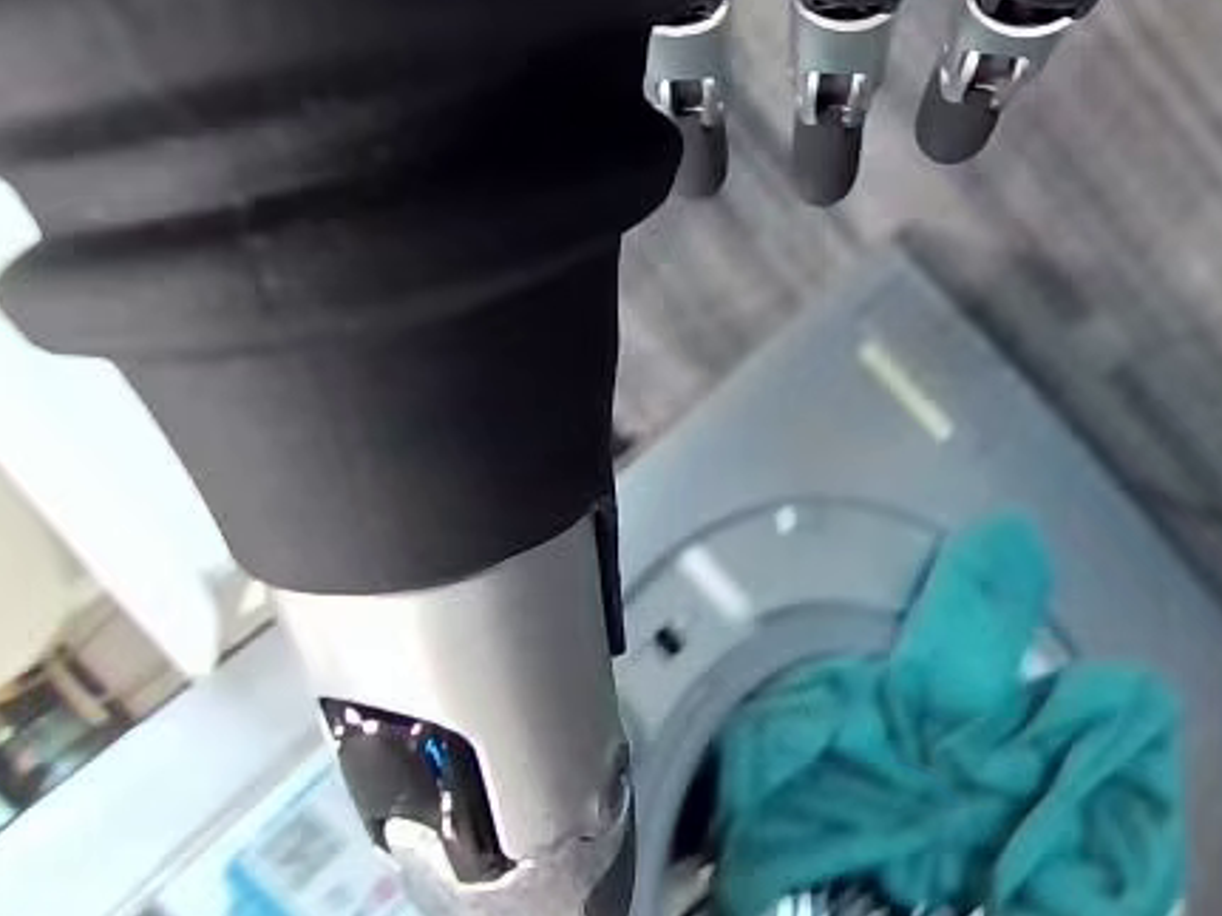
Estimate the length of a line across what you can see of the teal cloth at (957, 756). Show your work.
Real size: about 24.6 cm
Opposite edges: (943, 903), (981, 522)
Size in pixels = sqrt((981 - 943)^2 + (903 - 522)^2) = 383 px
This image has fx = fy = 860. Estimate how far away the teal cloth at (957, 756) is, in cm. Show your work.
Depth = focal length * real size / size in pixels = 860 * 24.6 / 383 = 55.2 cm
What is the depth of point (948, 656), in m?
0.55
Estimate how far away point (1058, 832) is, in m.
0.53
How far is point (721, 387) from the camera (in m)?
0.58
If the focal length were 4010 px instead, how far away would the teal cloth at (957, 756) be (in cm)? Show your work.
Depth = focal length * real size / size in pixels = 4010 * 24.6 / 383 = 257.6 cm
